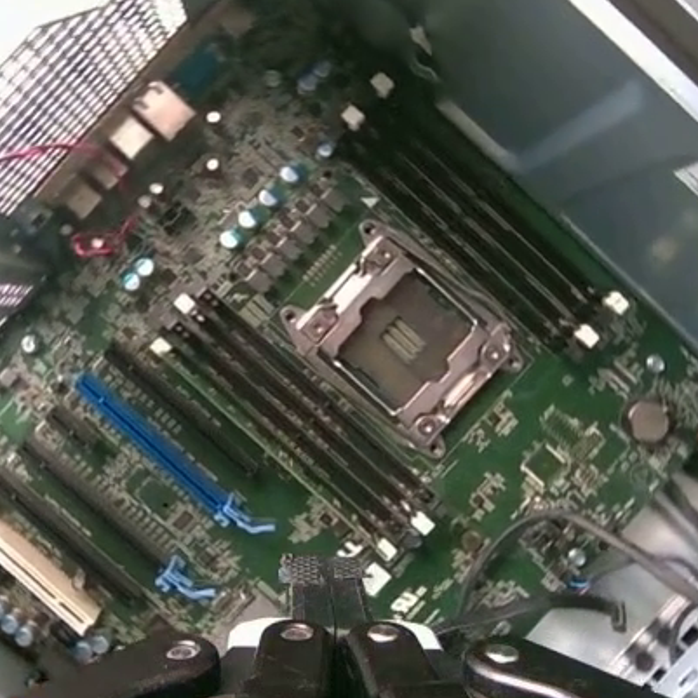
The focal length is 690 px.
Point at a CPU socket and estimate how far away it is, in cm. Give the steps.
Location: (409, 347)
Edges: (336, 283), (473, 396)
Size in the image = sqrt((473 - 336)^2 + (396 - 283)^2) = 178 px
Actual size ≈ 8.5 cm
Distance from the camera = focal length * actual size / size in the image = 690 * 8.5 / 178 = 32.9 cm
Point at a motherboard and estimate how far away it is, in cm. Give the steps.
Location: (314, 338)
Edges: (82, 650), (499, 169)
Size in the image = sqrt((499 - 82)^2 + (650 - 169)^2) = 637 px
Actual size ≈ 30.9 cm
Distance from the camera = focal length * actual size / size in the image = 690 * 30.9 / 637 = 33.5 cm
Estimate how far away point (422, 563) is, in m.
0.34
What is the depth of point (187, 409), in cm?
32.4
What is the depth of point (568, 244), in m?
0.34
